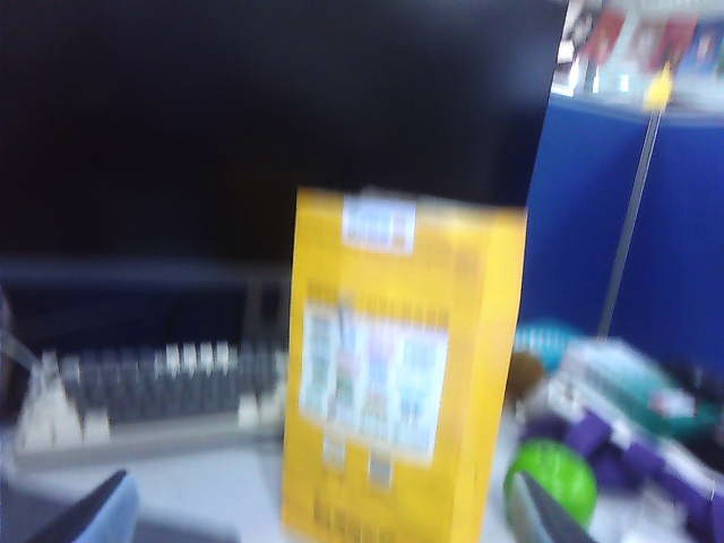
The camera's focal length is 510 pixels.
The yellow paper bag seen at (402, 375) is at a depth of 36 centimetres.
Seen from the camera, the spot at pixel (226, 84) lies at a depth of 48 centimetres.
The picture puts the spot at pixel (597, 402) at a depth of 60 centimetres.
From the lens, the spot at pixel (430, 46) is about 56 centimetres away.
